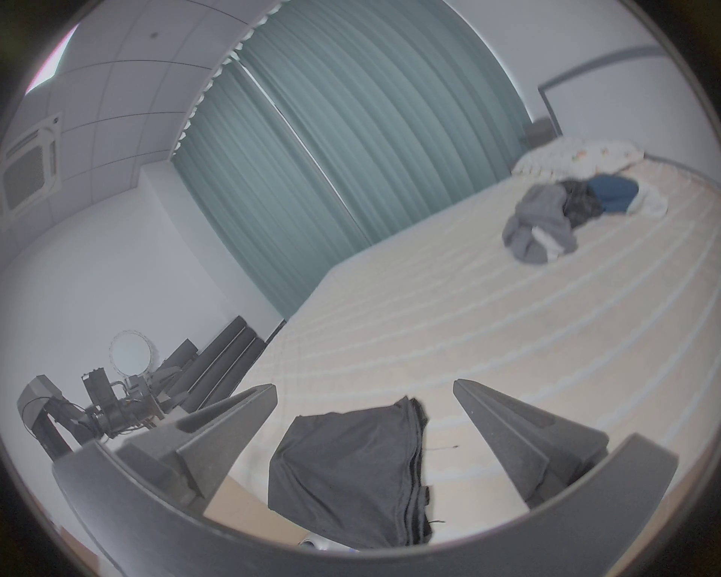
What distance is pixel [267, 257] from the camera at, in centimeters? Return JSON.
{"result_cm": 211.8}

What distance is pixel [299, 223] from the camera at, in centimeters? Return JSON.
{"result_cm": 180.5}

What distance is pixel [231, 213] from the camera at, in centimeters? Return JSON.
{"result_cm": 191.3}

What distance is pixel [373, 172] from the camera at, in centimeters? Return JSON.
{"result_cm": 141.5}

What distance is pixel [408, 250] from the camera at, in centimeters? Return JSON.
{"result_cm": 92.0}

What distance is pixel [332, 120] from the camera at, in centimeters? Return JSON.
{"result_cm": 123.7}

